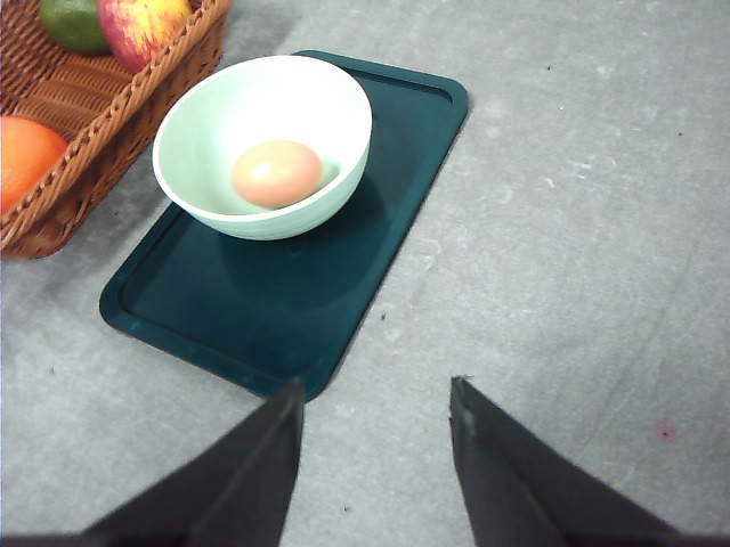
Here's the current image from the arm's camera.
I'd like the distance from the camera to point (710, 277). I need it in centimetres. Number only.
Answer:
29.8
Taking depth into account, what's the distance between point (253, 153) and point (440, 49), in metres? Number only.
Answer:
0.191
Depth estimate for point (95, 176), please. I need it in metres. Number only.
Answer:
0.362
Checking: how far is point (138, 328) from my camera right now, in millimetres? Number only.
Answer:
317
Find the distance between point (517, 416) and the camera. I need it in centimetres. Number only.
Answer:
27.2
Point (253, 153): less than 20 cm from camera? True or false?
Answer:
false
